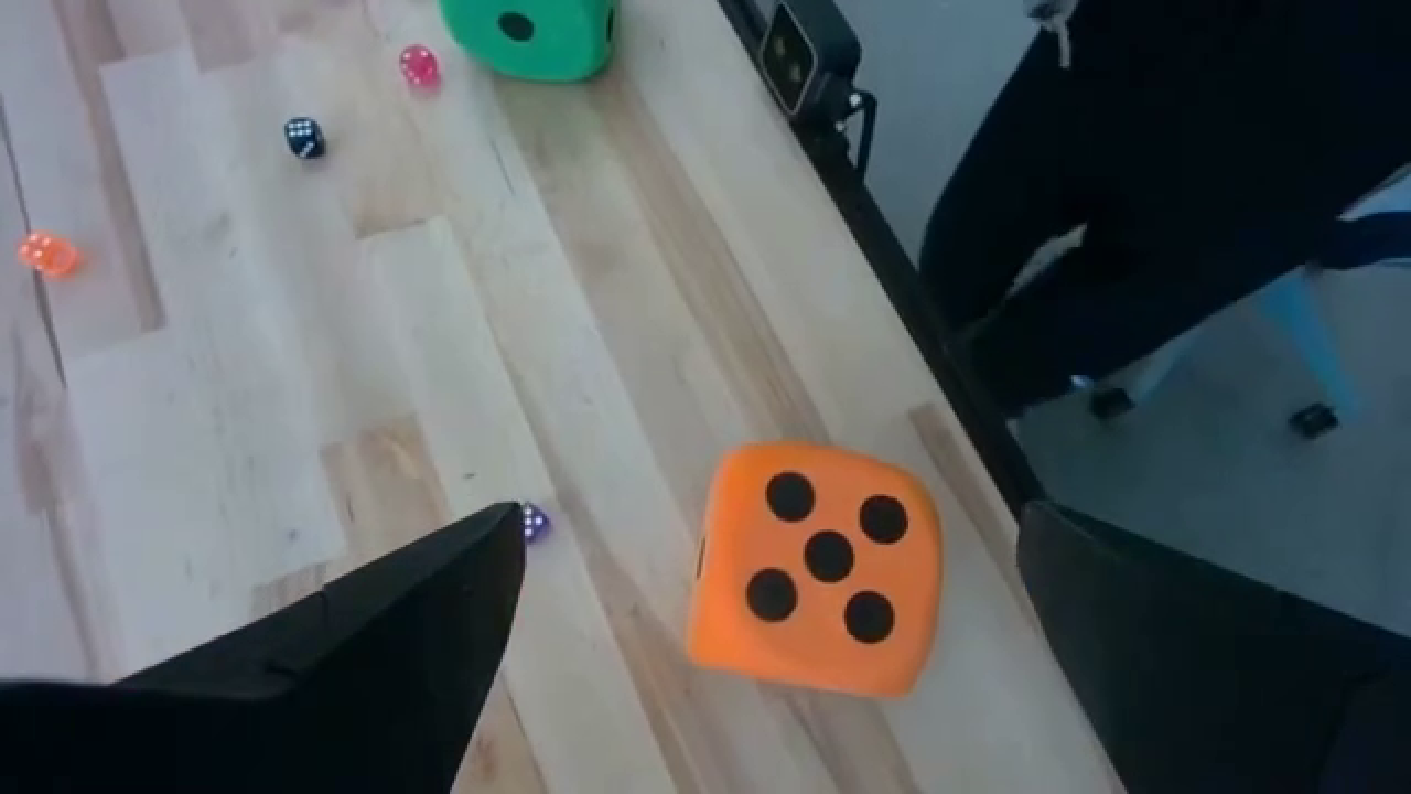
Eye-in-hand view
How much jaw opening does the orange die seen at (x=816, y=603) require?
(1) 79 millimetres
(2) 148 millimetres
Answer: 1
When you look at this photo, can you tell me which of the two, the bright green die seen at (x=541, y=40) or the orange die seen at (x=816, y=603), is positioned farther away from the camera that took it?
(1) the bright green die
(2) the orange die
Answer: 1
